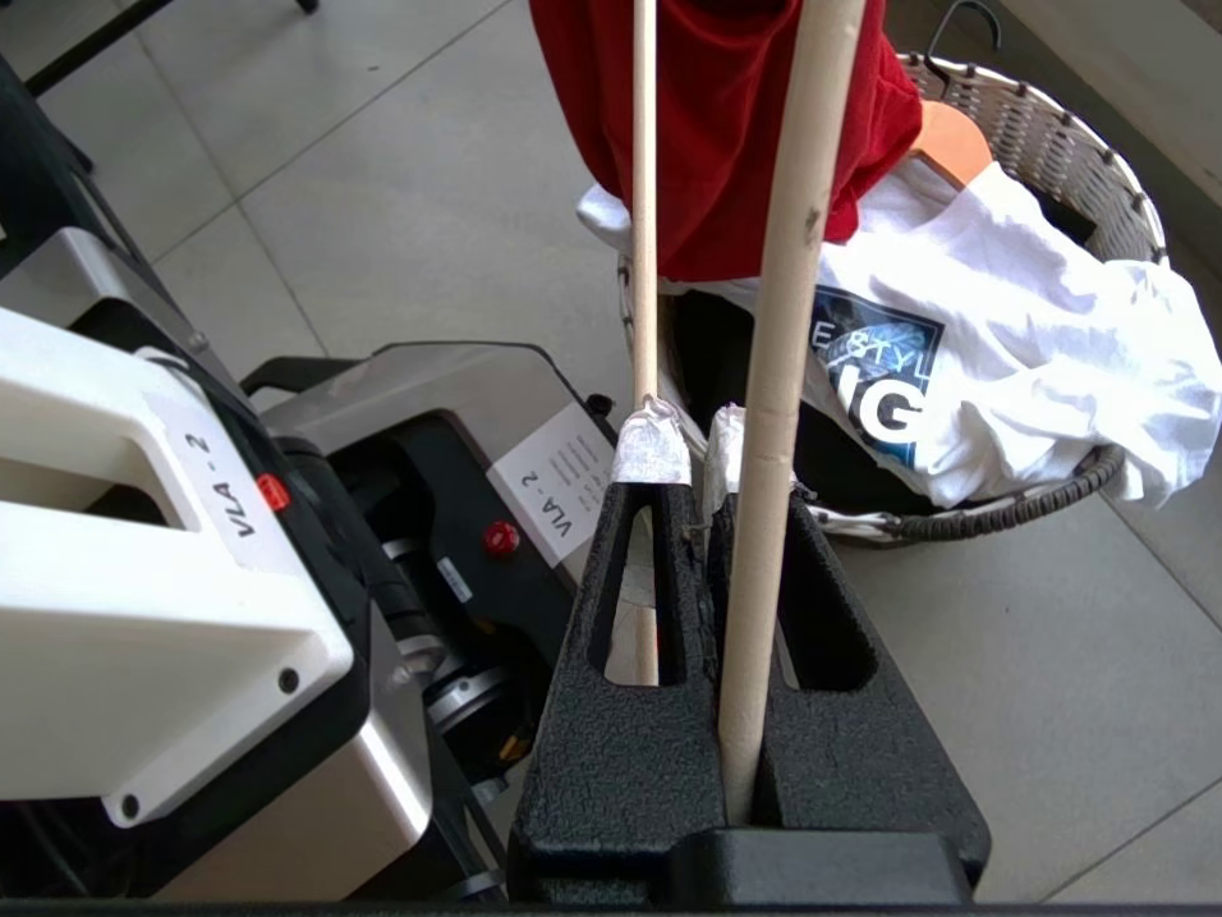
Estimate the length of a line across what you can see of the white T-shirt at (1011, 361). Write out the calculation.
Physical size ≈ 19.5 cm
Opposite edges: (929, 497), (1081, 247)
Size in pixels = √((1081 - 929)² + (497 - 247)²) = 293 px
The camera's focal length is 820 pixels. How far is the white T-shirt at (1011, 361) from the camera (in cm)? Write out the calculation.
Depth = focal length · physical size / size in pixels = 820 · 19.5 / 293 = 54.6 cm
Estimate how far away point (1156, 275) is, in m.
0.520
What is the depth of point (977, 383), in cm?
53.9
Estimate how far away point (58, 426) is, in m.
0.331
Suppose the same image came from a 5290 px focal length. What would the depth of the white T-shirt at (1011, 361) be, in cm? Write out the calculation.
Depth = focal length · physical size / size in pixels = 5290 · 19.5 / 293 = 352.1 cm
